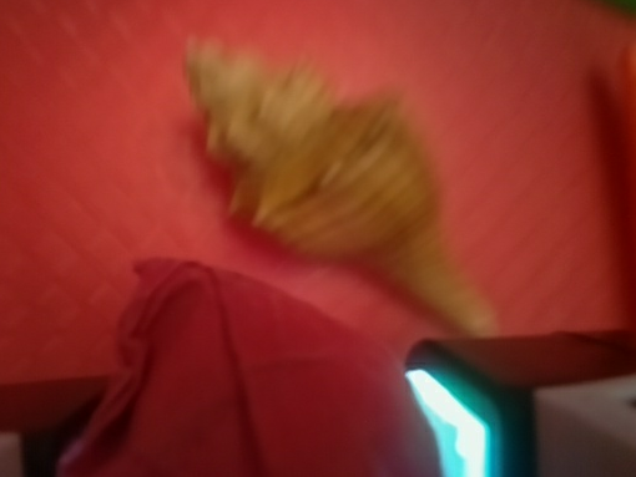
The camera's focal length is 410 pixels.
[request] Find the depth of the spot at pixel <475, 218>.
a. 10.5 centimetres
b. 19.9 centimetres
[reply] a
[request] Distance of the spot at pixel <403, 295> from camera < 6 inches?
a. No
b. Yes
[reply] b
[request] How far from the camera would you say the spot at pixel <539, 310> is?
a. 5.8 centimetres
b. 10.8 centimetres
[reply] b
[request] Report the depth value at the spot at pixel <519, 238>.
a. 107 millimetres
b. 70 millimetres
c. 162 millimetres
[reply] a
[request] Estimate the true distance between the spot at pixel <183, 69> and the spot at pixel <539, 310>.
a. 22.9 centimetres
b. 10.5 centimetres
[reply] b
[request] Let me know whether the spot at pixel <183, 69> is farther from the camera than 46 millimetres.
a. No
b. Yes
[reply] b
